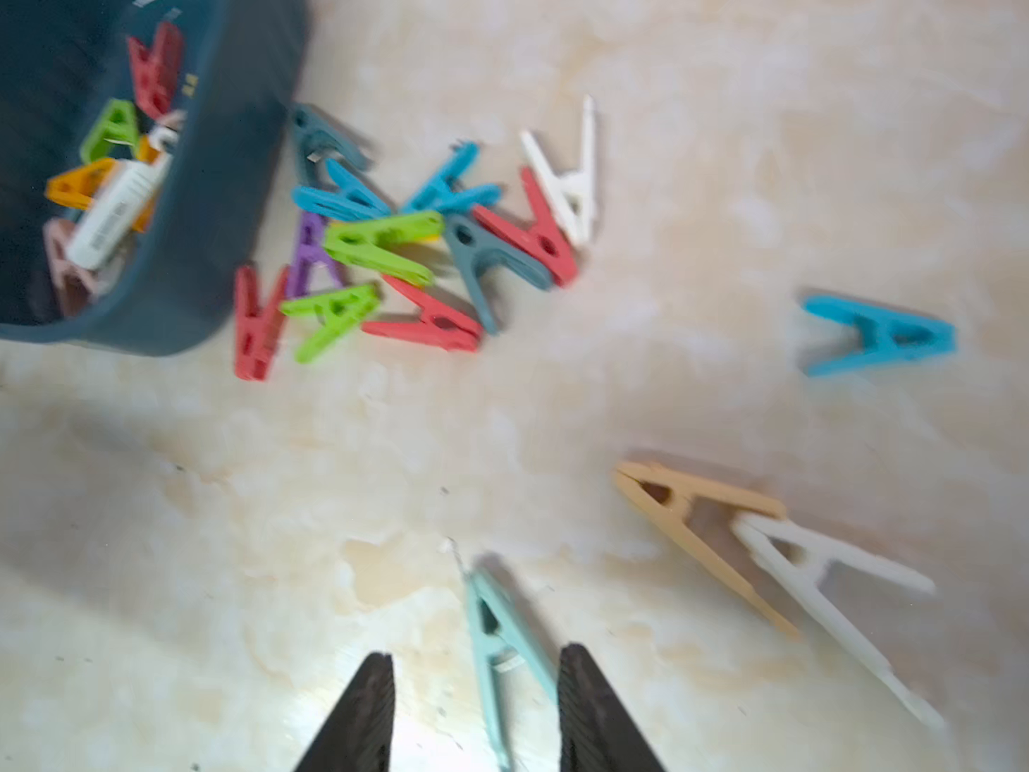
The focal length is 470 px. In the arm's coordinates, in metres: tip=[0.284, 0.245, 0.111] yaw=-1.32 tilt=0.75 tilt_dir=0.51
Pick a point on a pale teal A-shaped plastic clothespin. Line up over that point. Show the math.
Pale teal A-shaped plastic clothespin: at (485, 658)
Spot straight below the gripper: (542, 615)
Error right in the image ≈ -0.022 m
Error up in the image ≈ -0.015 m
Image right, in the arm's axes = (cos(yaw), sin(yaw)) = (cos(-1.32), sin(-1.32)) = (0.248, -0.969)
Image up, in the arm's axes = (-sin(yaw), cos(yaw)) = (0.969, 0.248)
Move = error right * image right + error up * image up = -0.022 * (0.248, -0.969) + (-0.015) * (0.969, 0.248) = (-0.020, 0.018) m
Goal = tip + move = (0.284, 0.245) + (-0.020, 0.018) = (0.264, 0.263) m
Length of the move = sqrt((-0.020)^2 + 0.018^2) = 0.027 m
Already lined up (within 0.02 m)? 0.027 >= 0.02, so no
